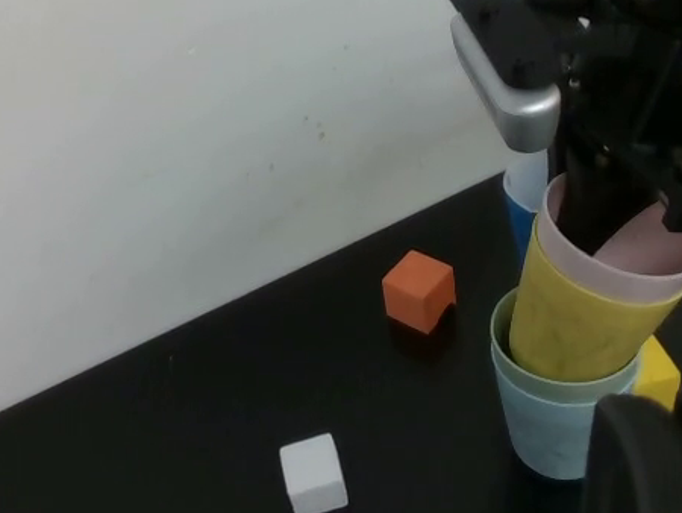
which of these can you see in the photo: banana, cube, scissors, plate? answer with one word cube
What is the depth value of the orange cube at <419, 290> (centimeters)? 65
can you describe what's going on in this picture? a gripper on the right is handling a stack of nested cups over a dark surface, with a pink and yellow part tilted above a green and light blue part. a few small cubes sit around it, and there's a blue cup behind. a plain whitish wall or panel fills the upper left.
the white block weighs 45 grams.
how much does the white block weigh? the white block weighs 45 grams.
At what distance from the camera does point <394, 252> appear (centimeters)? 74
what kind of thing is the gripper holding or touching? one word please cup
